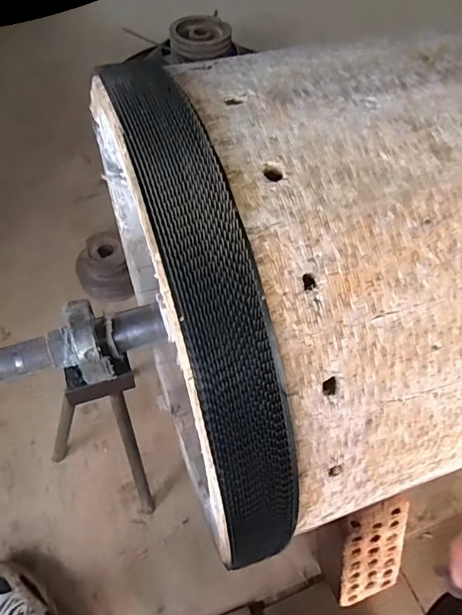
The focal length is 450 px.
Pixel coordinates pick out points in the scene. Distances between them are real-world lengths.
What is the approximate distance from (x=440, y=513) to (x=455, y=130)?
0.74m

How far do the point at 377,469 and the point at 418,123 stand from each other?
1.028 ft

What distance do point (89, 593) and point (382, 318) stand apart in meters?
0.73

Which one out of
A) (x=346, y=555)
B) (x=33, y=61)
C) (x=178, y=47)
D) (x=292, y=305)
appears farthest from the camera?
(x=33, y=61)

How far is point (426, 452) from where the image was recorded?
0.43m

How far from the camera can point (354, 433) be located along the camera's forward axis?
1.255 feet

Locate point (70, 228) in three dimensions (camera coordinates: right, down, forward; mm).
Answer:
(-444, -218, 1251)

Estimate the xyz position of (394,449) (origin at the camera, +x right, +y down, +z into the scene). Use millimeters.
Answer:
(147, 128, 408)

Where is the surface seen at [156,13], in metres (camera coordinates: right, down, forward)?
(-0.324, -1.272, 1.964)

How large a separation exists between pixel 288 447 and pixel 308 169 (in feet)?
0.73

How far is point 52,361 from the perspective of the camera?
569 millimetres

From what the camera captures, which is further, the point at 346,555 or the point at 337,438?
the point at 346,555

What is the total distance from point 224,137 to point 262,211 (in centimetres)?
7.5

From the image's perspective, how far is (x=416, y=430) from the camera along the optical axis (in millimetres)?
407

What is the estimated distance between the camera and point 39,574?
0.79 meters

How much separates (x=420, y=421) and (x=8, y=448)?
817mm

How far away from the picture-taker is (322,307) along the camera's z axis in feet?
1.15

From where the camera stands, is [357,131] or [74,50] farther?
[74,50]

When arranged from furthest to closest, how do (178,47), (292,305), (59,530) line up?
(178,47) > (59,530) > (292,305)

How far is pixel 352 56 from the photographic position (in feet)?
1.48

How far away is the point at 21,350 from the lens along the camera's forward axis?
0.56 meters

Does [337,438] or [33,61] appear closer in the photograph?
[337,438]

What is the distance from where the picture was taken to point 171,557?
0.81 m
